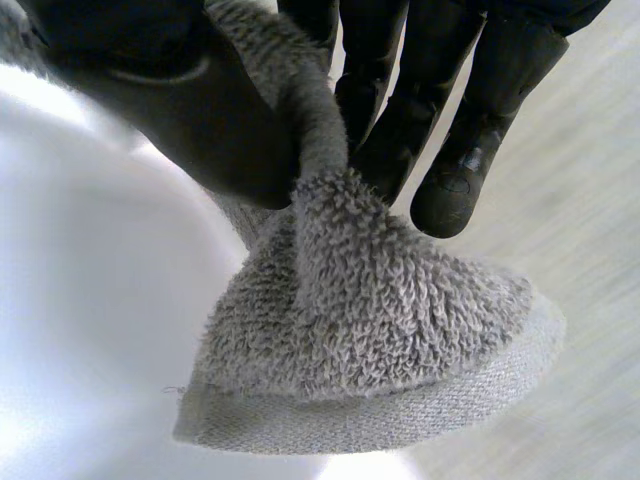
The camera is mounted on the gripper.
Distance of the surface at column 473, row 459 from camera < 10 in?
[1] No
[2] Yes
[1]
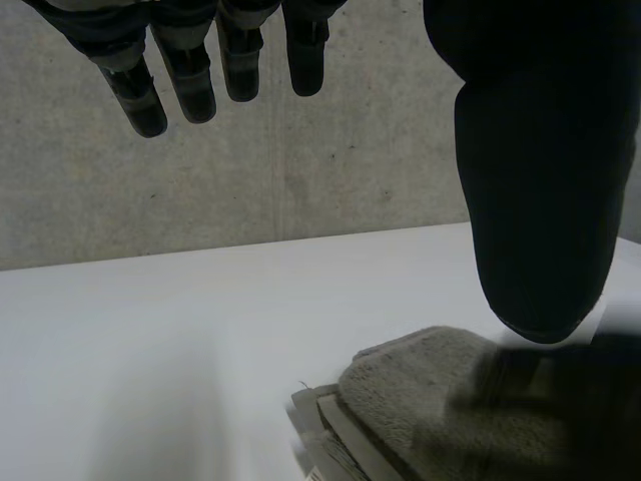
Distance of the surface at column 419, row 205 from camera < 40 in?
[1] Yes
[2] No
[1]
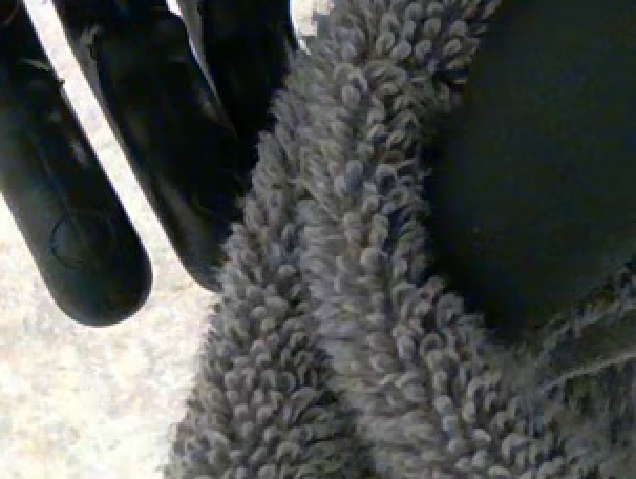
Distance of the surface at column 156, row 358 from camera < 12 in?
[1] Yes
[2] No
[2]
